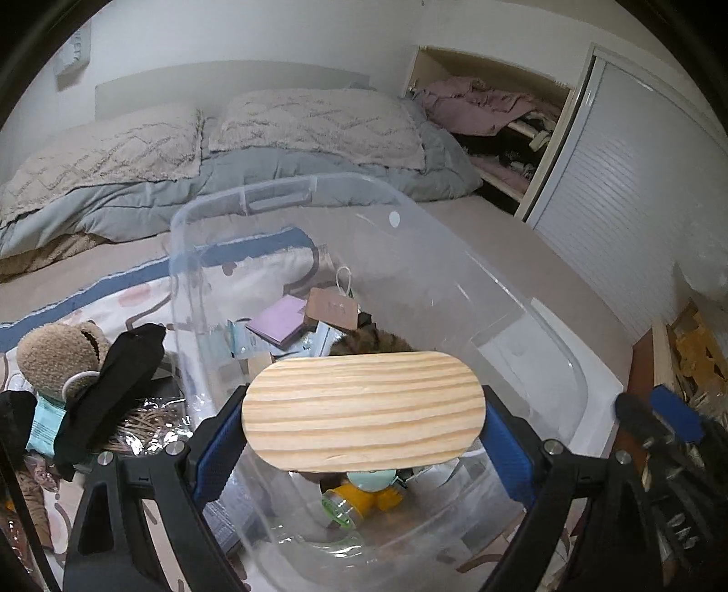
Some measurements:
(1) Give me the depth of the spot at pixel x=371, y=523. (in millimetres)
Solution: roughly 244 mm
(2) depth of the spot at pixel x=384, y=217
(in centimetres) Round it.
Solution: roughly 34 cm
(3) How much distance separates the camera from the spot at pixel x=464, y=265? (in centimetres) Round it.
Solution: roughly 26 cm
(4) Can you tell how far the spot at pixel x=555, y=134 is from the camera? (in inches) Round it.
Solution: roughly 25 in
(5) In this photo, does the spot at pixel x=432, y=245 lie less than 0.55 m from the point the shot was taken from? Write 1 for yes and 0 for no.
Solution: 1
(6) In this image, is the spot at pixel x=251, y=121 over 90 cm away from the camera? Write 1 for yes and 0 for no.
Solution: 0
